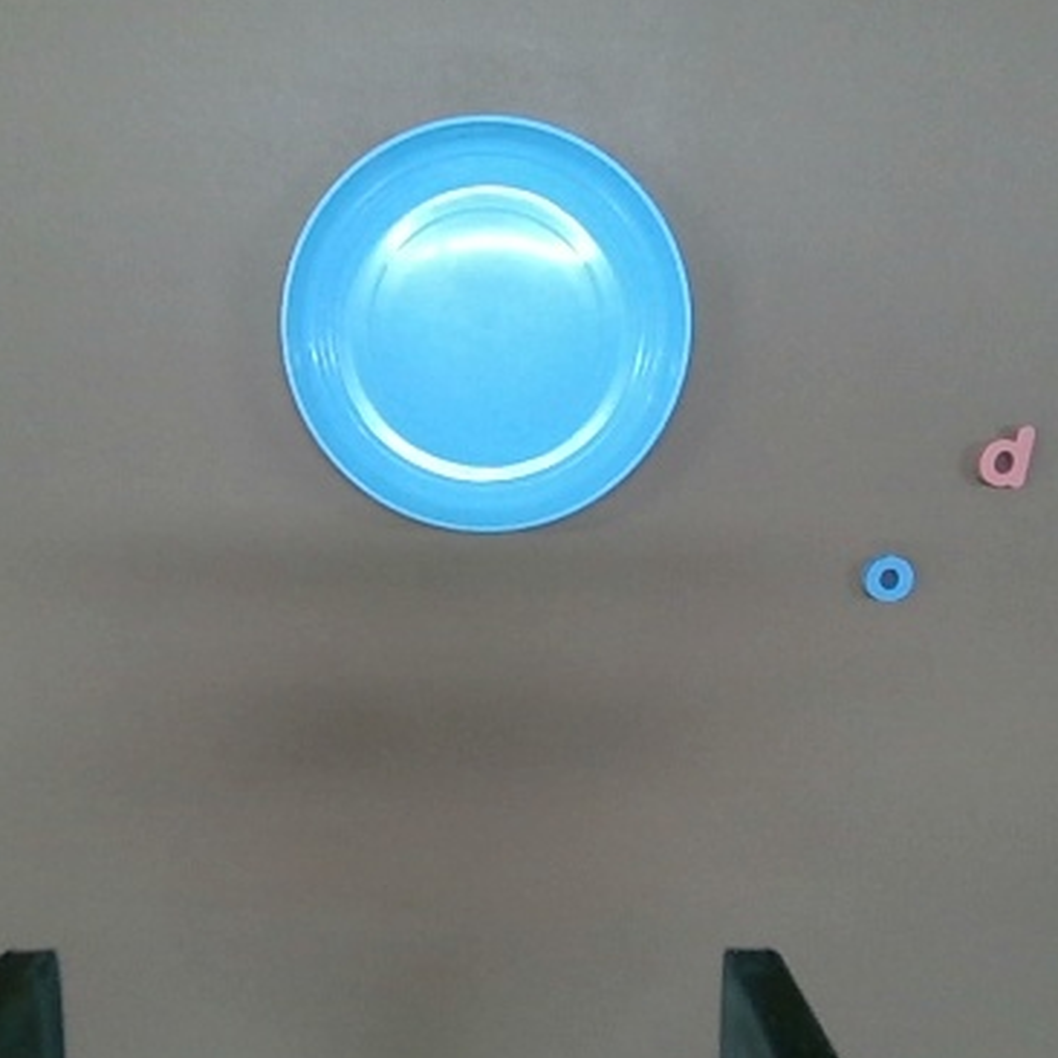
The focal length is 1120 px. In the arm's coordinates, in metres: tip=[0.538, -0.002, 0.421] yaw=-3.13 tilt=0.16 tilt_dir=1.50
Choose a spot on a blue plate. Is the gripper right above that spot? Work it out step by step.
Blue plate: pixel (487, 322)
Spot straight below the gripper: (455, 473)
Gap right in the image ≈ 0.018 m
Gap up in the image ≈ 0.075 m
Image right, in the arm's axes = (cos(yaw), sin(yaw)) = (cos(-3.13), sin(-3.13)) = (-1.000, -0.012)
Image up, in the arm's axes = (-sin(yaw), cos(yaw)) = (0.012, -1.000)
Move = gap right × image right + gap up × image up = 0.018 × (-1.000, -0.012) + 0.075 × (0.012, -1.000) = (-0.017, -0.075) m
New position = tip + move = (0.538, -0.002) + (-0.017, -0.075) = (0.521, -0.077) m
Length of the move = √((-0.017)² + (-0.075)²) = 0.077 m
Lined up (within 0.02 m)? 0.077 ≥ 0.02, so no
